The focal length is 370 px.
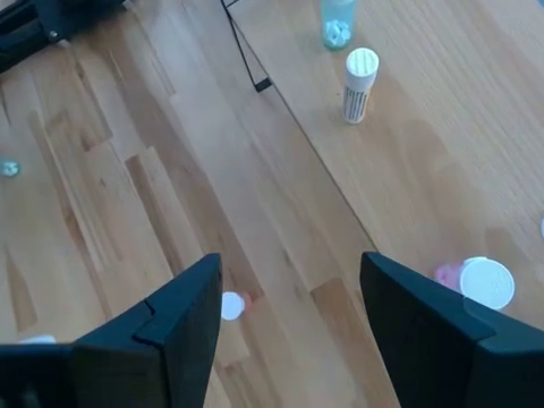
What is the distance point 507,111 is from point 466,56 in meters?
0.05

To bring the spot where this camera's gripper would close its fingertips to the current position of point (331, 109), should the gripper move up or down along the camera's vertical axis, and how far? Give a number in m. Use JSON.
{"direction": "up", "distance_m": 0.091}

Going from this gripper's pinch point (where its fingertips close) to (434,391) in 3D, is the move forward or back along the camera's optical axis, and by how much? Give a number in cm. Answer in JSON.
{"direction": "back", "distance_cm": 3.9}

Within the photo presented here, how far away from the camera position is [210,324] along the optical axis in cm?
8.7

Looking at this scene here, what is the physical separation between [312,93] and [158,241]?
0.26m

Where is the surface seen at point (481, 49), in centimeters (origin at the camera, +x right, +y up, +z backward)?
(15.5, 11.5, -27.6)

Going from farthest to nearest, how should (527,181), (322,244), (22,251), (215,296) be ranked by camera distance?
(22,251), (322,244), (527,181), (215,296)

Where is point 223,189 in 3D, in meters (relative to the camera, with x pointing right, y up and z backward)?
(-0.058, 0.017, -0.438)

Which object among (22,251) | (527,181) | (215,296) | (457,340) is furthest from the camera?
(22,251)

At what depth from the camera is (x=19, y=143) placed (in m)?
0.49

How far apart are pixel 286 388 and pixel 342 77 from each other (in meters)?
0.32

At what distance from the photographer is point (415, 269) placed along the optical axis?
0.834 ft

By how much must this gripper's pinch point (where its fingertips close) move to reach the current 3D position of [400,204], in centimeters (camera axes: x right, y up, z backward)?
(8.3, 1.8, -15.4)

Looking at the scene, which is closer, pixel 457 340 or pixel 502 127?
pixel 457 340

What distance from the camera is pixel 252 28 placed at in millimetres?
303

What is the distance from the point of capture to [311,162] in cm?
42.9

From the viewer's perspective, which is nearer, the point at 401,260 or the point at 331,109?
the point at 401,260

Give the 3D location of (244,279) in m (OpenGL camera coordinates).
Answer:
(-0.032, -0.086, -0.418)

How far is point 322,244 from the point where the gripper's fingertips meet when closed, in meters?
0.31

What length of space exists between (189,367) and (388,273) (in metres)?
0.05

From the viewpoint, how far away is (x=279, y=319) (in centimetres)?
40.6

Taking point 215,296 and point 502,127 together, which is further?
point 502,127

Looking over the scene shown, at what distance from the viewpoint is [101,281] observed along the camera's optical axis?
17.27 inches

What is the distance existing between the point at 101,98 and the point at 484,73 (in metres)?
0.44

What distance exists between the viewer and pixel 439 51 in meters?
0.28

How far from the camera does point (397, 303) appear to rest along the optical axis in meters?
0.08

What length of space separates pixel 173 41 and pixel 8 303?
397 mm
